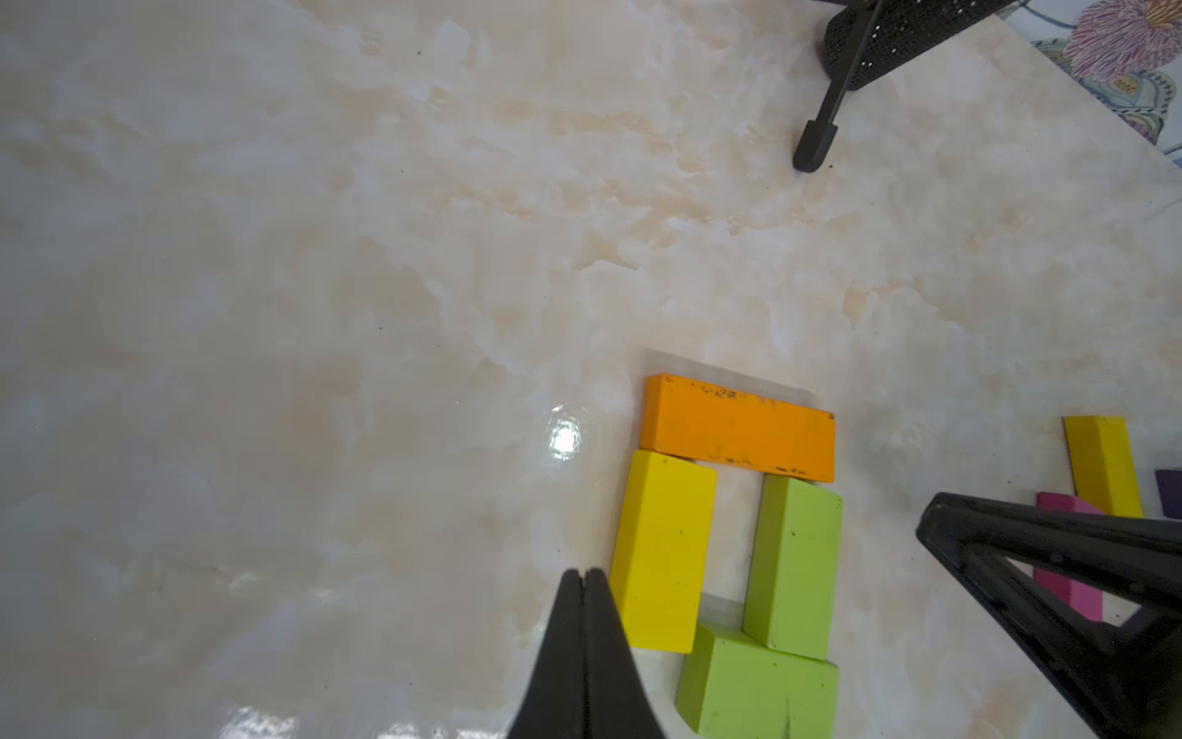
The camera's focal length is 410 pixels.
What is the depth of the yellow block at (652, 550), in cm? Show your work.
Real span: about 3.3 cm
Opposite edges: (616, 545), (705, 559)
Span in the image = sqrt((705 - 616)^2 + (559 - 545)^2) = 90 px
Distance from the camera = focal length * real span / span in the image = 410 * 3.3 / 90 = 15.0 cm
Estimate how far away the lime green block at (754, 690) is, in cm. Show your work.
Real span: about 6.3 cm
Opposite edges: (681, 675), (836, 707)
Span in the image = sqrt((836 - 681)^2 + (707 - 675)^2) = 158 px
Distance from the camera = focal length * real span / span in the image = 410 * 6.3 / 158 = 16.3 cm
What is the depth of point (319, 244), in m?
0.138
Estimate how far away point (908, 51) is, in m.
0.204
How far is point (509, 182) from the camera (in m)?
0.163
